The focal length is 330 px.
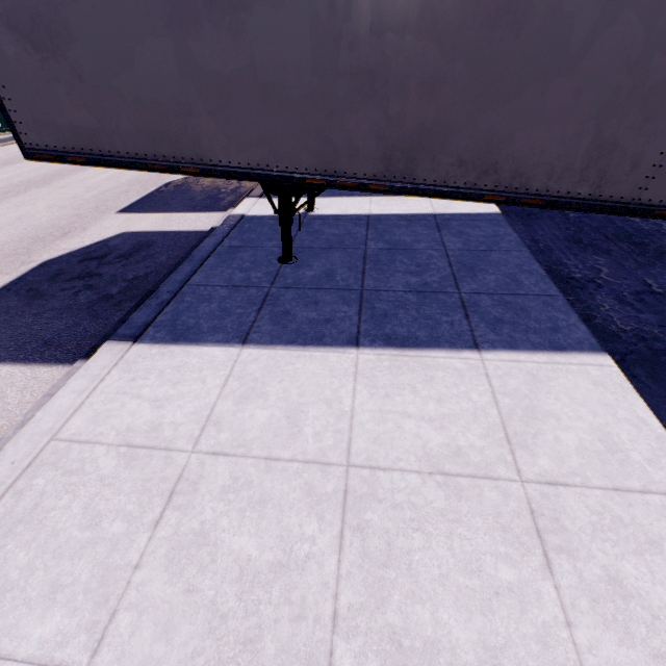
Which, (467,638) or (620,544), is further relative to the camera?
(620,544)

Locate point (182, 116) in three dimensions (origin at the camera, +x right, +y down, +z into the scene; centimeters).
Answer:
(-175, -252, 388)

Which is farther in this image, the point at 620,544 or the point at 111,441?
the point at 111,441

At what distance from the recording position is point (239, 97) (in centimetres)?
369

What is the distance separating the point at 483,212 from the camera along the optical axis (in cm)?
638

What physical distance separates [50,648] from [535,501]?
3.00 meters

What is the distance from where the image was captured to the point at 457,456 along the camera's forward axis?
8.39 ft

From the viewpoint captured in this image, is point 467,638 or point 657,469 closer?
point 467,638

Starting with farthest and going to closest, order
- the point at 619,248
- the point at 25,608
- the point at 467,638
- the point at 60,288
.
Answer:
the point at 619,248 > the point at 60,288 > the point at 25,608 > the point at 467,638

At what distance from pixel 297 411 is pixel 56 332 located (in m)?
3.71

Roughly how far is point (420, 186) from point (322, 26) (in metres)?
1.87

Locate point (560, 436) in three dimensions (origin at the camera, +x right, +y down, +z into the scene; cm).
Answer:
(181, 82, 265)

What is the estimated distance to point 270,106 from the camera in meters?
3.72

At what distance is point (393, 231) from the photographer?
19.2ft

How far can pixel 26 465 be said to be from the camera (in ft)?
8.60

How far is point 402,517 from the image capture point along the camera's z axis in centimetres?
223

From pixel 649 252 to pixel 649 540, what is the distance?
21.6 feet

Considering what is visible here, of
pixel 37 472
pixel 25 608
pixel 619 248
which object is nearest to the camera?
pixel 25 608

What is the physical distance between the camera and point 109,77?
3.71 metres

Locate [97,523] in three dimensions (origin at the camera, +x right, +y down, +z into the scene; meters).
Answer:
(-1.61, 1.30, 2.28)

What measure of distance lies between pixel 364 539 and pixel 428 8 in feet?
14.7

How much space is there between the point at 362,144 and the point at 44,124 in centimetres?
393

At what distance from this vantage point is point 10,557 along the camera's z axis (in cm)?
214
